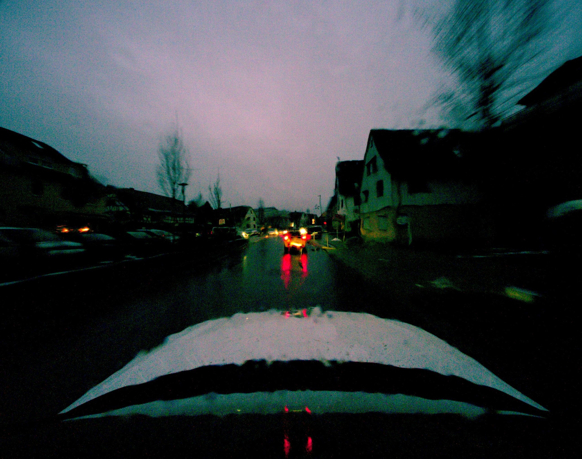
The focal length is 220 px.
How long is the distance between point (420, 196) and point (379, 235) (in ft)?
14.9

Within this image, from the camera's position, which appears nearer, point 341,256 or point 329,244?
point 341,256

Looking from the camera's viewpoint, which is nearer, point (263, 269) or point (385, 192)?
point (263, 269)

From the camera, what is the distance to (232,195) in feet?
127

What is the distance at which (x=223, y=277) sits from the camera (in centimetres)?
713

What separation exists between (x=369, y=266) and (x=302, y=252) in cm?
696

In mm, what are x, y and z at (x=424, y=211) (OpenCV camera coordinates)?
(9433, -1236, 15824)

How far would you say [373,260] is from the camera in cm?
961

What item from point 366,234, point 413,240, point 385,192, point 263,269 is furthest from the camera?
point 366,234

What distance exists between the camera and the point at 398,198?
51.7ft

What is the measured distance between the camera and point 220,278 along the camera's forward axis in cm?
704

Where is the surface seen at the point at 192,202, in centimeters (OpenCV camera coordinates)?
(-1163, -291, 2457)

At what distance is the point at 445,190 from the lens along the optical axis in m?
15.7

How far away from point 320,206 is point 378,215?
30876 mm

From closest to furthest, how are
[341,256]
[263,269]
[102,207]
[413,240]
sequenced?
[263,269] < [341,256] < [413,240] < [102,207]

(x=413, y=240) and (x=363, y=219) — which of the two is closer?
(x=413, y=240)

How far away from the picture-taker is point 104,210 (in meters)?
26.1

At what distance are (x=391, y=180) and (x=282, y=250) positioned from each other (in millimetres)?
9316

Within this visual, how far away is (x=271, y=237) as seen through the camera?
174 feet

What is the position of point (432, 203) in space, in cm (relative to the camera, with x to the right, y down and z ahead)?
(992, -178, 1575)

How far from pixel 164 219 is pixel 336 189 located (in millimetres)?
38560

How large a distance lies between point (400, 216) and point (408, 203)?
1291mm

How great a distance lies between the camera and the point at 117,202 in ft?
133
